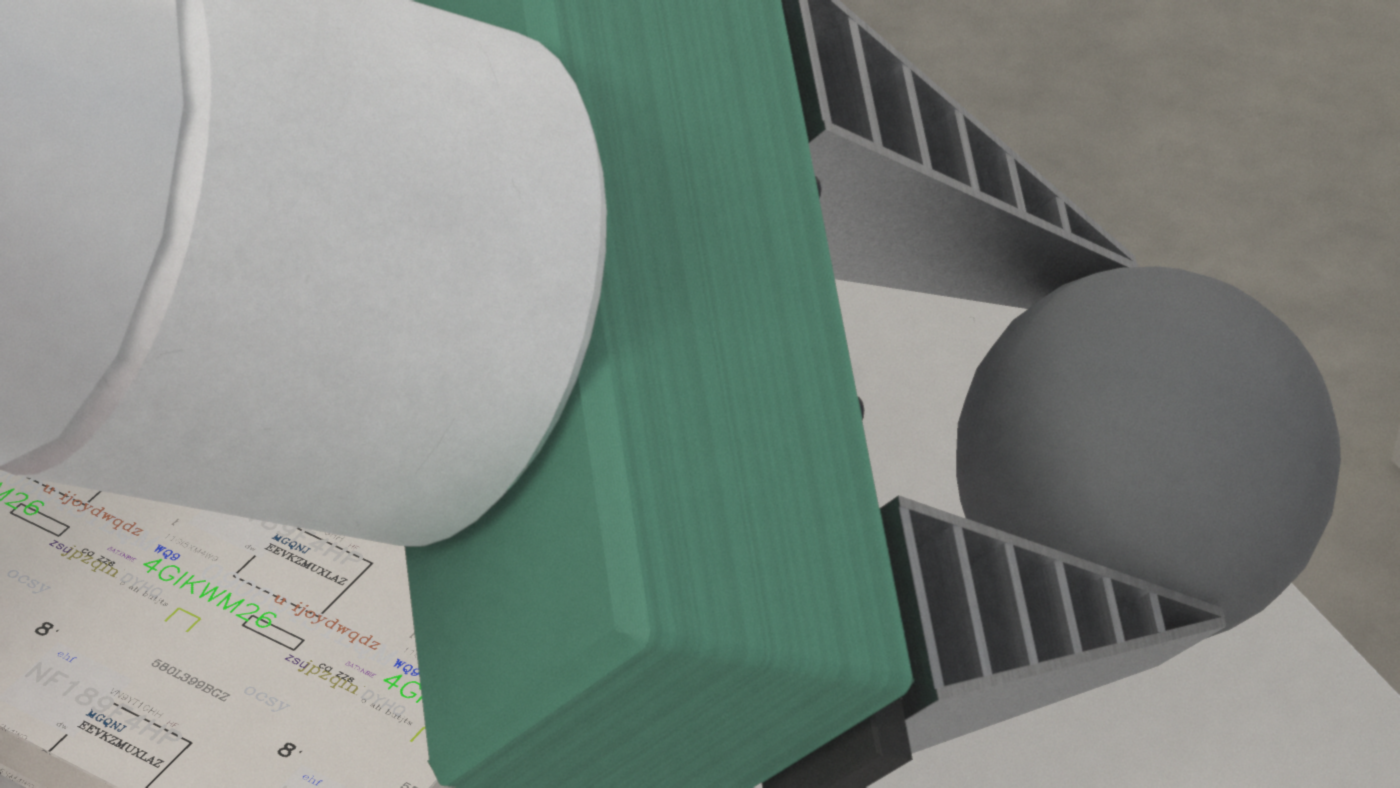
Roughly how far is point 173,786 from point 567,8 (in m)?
0.359

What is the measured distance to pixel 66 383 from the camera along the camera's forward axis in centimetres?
35.3

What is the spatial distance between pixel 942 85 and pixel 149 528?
5.859ft

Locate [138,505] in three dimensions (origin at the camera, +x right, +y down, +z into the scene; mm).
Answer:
(-139, 28, 796)

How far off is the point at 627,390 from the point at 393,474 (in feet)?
0.098

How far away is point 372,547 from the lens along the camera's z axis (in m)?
0.788

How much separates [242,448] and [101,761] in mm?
382

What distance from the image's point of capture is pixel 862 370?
2.870ft

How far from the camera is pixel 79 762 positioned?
0.731m

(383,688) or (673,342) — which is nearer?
(673,342)

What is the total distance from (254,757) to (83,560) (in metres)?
0.079

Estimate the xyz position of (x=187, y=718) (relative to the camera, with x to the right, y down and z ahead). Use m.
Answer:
(-0.118, 0.075, 0.743)

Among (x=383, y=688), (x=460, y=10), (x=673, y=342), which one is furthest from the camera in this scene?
(x=383, y=688)

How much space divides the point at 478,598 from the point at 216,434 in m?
0.045

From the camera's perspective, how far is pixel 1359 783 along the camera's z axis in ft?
2.515

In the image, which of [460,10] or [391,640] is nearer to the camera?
[460,10]

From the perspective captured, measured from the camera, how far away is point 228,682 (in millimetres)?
752

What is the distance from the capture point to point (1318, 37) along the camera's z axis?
2596mm

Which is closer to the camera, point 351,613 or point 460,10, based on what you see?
point 460,10

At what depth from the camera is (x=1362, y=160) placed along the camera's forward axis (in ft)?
8.107

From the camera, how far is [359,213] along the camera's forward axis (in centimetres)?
36.1

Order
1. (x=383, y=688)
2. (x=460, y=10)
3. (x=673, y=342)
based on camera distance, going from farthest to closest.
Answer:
(x=383, y=688) → (x=460, y=10) → (x=673, y=342)

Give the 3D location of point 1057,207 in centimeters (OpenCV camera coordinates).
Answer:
(5.3, -2.8, 47.9)
